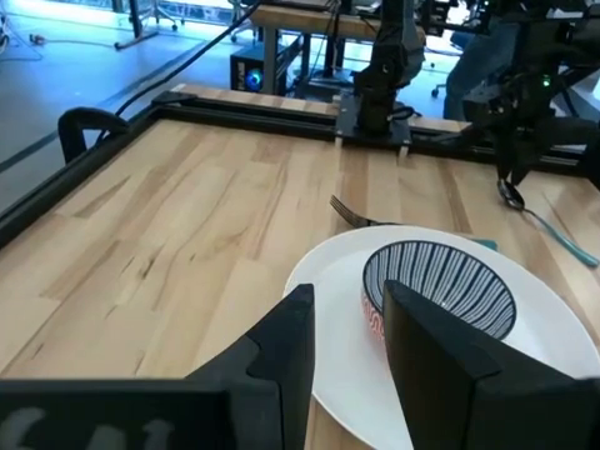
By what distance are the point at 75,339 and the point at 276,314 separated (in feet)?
0.988

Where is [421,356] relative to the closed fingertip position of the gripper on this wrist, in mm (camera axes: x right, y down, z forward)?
(11, 5, -32)

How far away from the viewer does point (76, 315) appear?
0.340 metres

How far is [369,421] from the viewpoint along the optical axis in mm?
275

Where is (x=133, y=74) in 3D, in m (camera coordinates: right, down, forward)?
(-1.386, -1.252, 3.395)

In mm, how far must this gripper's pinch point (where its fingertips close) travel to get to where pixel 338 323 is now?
253

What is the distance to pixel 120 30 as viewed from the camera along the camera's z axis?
4301mm

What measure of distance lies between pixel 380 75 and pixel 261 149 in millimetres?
214

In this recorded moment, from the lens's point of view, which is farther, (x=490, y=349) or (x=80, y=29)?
(x=80, y=29)

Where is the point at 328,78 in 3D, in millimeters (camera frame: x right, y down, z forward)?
(221, -1148, 3172)

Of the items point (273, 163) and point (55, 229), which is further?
point (273, 163)

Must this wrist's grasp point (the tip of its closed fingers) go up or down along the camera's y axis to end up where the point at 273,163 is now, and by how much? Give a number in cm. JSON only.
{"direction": "up", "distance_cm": 11.2}

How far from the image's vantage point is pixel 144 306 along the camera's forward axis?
355mm

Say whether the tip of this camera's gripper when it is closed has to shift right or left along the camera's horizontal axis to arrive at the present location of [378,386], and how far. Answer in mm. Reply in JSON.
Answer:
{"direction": "right", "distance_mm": 47}

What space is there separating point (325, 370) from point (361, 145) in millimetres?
450

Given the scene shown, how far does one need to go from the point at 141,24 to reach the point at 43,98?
6.640 ft

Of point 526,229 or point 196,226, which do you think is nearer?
point 196,226

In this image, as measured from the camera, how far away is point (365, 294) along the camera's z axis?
309mm

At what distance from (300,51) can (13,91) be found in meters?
2.047

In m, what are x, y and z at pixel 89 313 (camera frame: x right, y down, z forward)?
(-0.178, 0.075, 0.343)

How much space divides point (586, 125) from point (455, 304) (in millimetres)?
297

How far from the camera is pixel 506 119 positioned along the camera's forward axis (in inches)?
20.46

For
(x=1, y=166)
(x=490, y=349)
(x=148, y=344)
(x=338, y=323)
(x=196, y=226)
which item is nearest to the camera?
(x=490, y=349)

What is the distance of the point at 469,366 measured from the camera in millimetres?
61

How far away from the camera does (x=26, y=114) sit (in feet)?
8.455

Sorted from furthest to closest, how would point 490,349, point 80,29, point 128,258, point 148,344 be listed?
1. point 80,29
2. point 128,258
3. point 148,344
4. point 490,349

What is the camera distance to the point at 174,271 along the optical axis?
39.4cm
